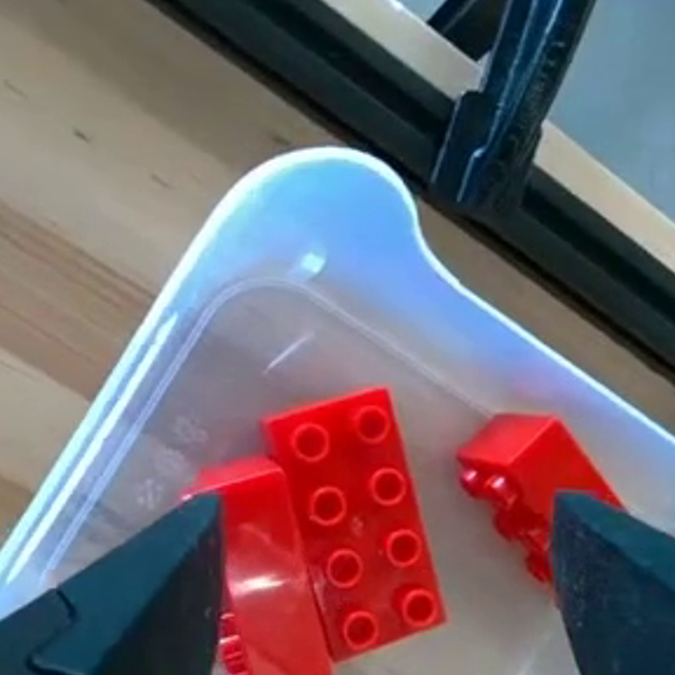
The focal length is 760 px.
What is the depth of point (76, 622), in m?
0.068
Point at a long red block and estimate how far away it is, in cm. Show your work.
Pixel: (333, 439)
Edge pixels: (322, 401), (391, 640)
Span in pixels = √((391 - 322)² + (640 - 401)²) = 249 px
True span ≈ 6.2 cm
Distance from the camera = focal length × true span / span in pixels = 760 × 6.2 / 249 = 18.9 cm
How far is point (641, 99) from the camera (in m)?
1.196
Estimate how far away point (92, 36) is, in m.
0.197
